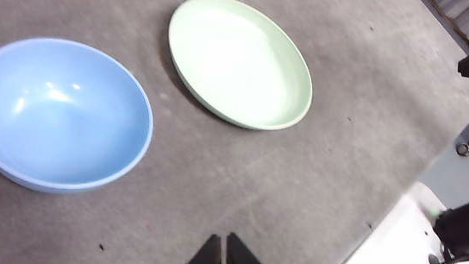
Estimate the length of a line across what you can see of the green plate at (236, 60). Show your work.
Actual span: about 19.8 cm
Edges: (180, 5), (297, 121)
Apparent span = sqrt((297 - 180)^2 + (121 - 5)^2) = 165 px
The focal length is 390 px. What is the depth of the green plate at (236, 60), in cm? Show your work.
Distance = focal length * actual span / apparent span = 390 * 19.8 / 165 = 46.8 cm
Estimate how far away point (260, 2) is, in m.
0.60
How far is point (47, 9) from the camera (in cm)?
40.8
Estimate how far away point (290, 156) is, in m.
0.47
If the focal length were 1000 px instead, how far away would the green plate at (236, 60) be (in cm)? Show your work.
Distance = focal length * actual span / apparent span = 1000 * 19.8 / 165 = 120.0 cm
